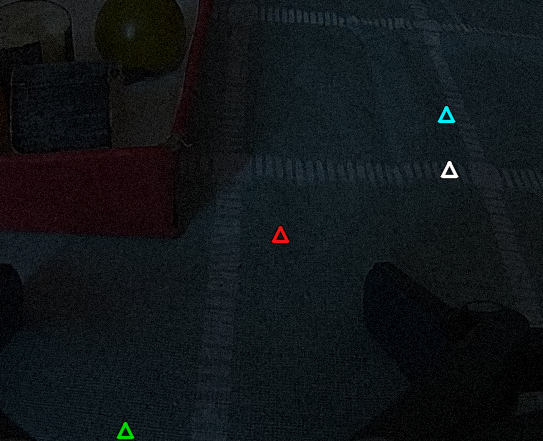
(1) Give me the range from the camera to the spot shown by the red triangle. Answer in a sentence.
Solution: Its depth is about 18.5 centimeters.
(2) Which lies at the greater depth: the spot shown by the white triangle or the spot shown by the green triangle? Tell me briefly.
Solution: Looks like the spot shown by the white triangle.
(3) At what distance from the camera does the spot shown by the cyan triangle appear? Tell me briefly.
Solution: Estimated at 23.4 centimeters.
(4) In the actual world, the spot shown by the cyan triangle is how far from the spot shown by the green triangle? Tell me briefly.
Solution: approx 16.7 centimeters
